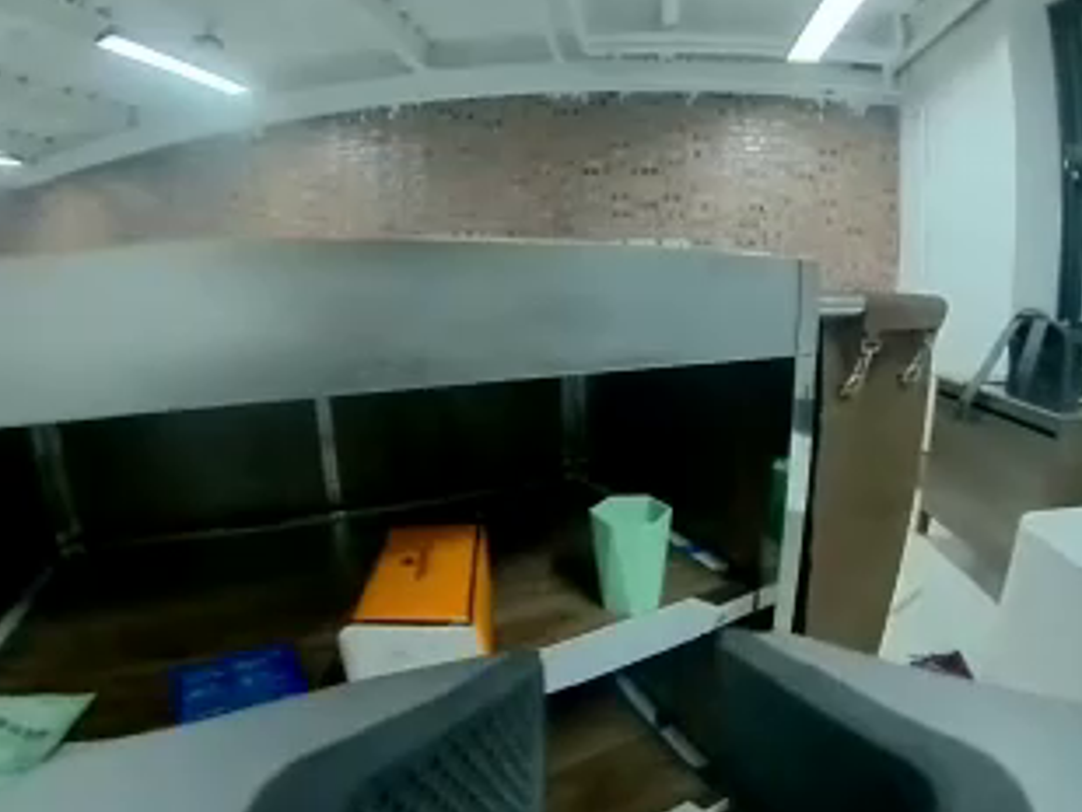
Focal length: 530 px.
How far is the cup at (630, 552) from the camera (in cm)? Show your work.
Actual size ~ 10.6 cm
Edges: (630, 495), (630, 617)
Apparent size = 617 - 495 = 122 px
Depth = focal length * actual size / apparent size = 530 * 10.6 / 122 = 46.0 cm
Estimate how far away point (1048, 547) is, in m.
0.97
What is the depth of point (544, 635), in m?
0.41
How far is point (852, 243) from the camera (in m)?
3.59
